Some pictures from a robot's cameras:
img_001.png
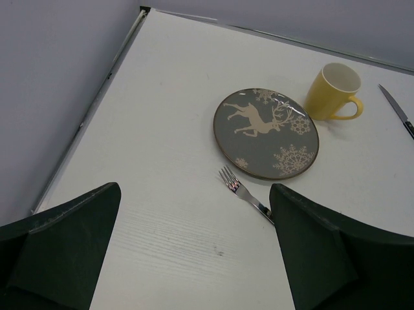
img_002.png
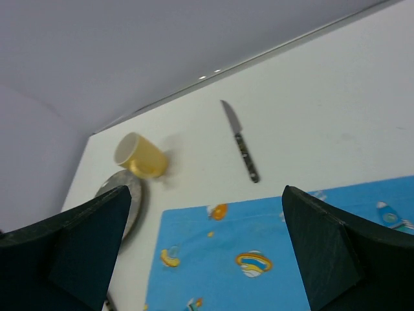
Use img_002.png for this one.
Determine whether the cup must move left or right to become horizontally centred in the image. right
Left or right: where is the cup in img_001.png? right
